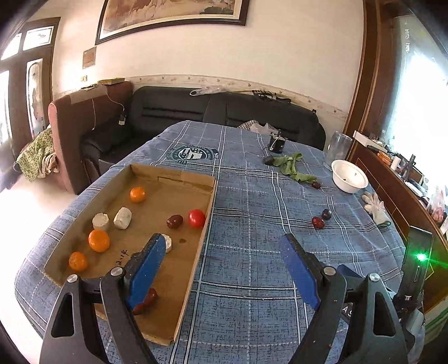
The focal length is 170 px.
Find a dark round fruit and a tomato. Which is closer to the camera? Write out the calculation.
Dark round fruit: at (325, 214), depth ~ 34.2 cm
Tomato: at (196, 217), depth ~ 27.1 cm
Depths: 27.1 < 34.2
Answer: tomato
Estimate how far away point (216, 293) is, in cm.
19.8
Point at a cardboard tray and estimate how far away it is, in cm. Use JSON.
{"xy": [173, 191], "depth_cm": 34.5}
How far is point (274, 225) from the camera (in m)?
0.314
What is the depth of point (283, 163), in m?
0.519
